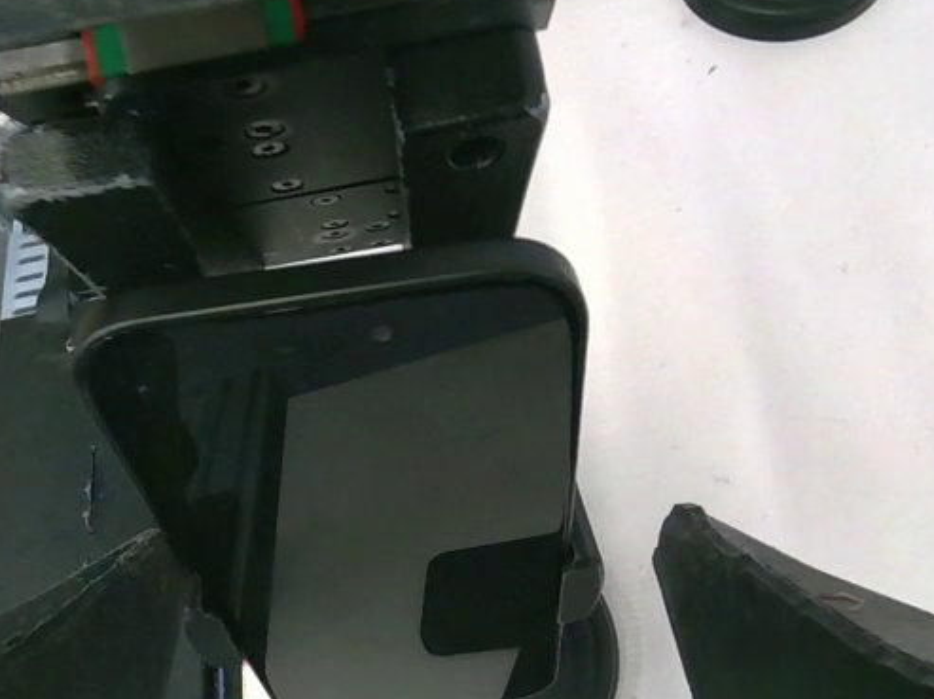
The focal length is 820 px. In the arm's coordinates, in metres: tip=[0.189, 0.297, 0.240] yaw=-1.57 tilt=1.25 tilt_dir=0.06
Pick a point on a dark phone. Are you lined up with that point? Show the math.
Dark phone: at (338, 398)
Spot straight below the gripper: (418, 530)
Gap right in the picture ≈ -0.004 m
Gap up in the picture ≈ 0.010 m
Picture right, in the arm's axes = (cos(yaw), sin(yaw)) = (cos(-1.57), sin(-1.57)) = (0.001, -1.000)
Picture up, in the arm's axes = (-sin(yaw), cos(yaw)) = (1.000, 0.001)
Move = gap right × picture right + gap up × picture up = -0.004 × (0.001, -1.000) + 0.010 × (1.000, 0.001) = (0.010, 0.004) m
Goal = tip + move = (0.189, 0.297) + (0.010, 0.004) = (0.199, 0.301) m
Length of the move = √(0.010² + 0.004²) = 0.011 m
Lined up (within 0.02 m)? 0.011 < 0.02, so yes
